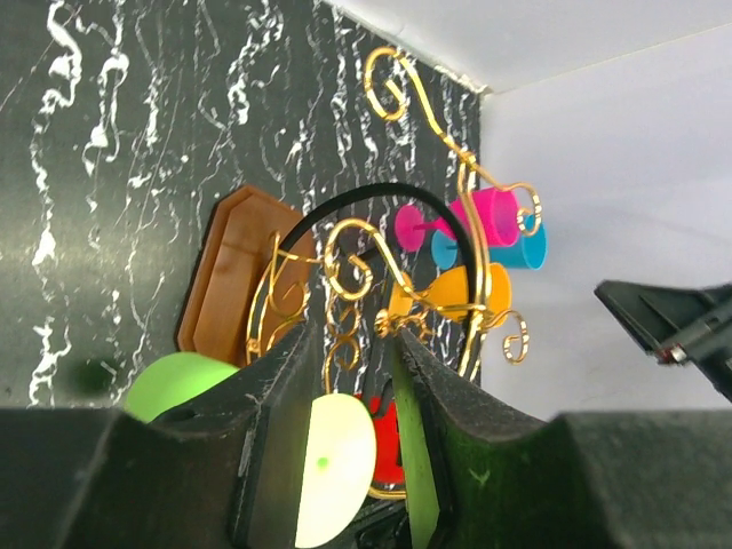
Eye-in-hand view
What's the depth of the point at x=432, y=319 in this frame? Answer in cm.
It's about 76.2 centimetres away.
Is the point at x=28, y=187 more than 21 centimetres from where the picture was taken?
yes
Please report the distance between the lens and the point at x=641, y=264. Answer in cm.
Depth: 71.6 centimetres.
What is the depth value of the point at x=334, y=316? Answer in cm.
The point at x=334, y=316 sits about 60.0 centimetres away.
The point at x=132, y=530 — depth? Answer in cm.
Somewhere near 3.8 centimetres.
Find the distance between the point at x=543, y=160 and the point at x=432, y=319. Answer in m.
Roughly 0.378 metres in a straight line.
